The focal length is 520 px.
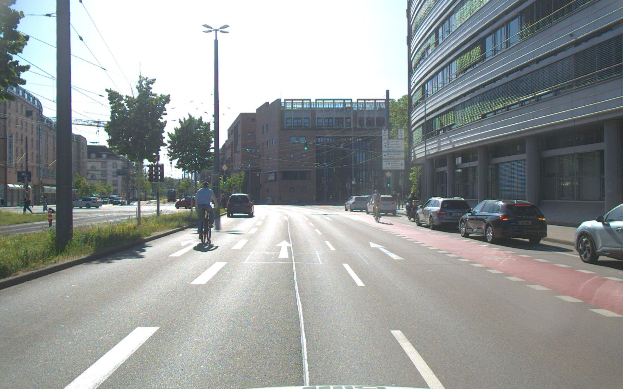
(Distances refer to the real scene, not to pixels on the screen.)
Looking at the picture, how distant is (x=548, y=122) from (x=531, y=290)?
18.4m

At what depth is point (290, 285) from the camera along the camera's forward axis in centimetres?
907

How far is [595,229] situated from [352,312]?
860cm

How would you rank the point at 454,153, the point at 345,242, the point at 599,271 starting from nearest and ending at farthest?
the point at 599,271
the point at 345,242
the point at 454,153

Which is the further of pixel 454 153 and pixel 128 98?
pixel 454 153

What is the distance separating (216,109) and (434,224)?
23.0 m

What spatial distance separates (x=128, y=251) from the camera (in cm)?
1374

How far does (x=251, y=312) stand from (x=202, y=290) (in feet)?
5.73

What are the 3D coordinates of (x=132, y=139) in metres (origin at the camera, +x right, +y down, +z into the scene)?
(-7.18, -1.94, 20.40)

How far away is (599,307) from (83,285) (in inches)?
315

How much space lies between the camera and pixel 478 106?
32.6m

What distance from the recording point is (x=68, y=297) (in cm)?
773

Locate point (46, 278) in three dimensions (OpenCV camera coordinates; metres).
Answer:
(-4.84, 1.49, 9.39)

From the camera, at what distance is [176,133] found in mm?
32100

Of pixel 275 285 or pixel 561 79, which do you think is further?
pixel 561 79

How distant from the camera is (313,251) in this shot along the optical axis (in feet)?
47.4

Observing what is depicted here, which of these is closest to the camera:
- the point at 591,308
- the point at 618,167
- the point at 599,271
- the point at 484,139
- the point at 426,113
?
the point at 591,308

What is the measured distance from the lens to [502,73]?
95.6 feet

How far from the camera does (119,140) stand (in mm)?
19501

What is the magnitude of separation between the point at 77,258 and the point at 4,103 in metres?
3.44

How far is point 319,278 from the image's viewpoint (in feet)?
32.1

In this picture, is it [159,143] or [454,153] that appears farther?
[454,153]

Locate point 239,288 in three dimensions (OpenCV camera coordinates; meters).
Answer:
(-1.28, 1.53, 8.68)
